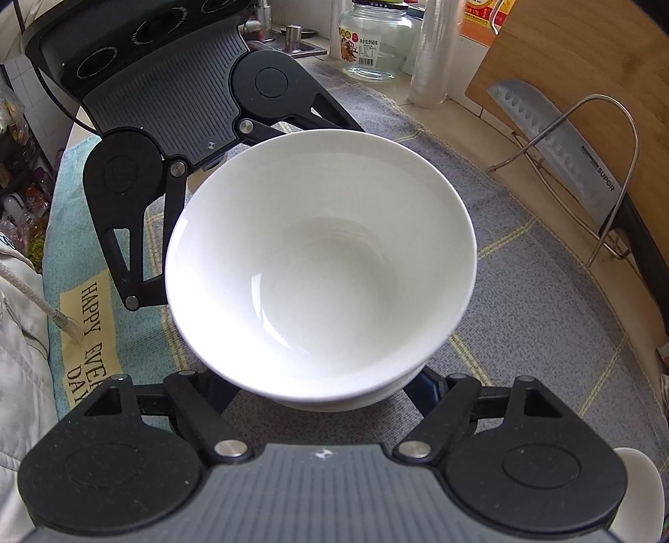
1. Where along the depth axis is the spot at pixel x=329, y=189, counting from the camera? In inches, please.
About 5.0 in from the camera.
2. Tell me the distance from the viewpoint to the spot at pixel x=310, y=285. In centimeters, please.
About 13.3 cm.
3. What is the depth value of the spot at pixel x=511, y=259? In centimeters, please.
I'd say 21.9 cm.
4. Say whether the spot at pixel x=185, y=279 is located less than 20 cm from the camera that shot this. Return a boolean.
True
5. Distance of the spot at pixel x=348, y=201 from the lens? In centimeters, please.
The spot at pixel x=348, y=201 sits about 12.9 cm away.
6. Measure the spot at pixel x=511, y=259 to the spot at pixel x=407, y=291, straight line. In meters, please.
About 0.157 m, straight-line.
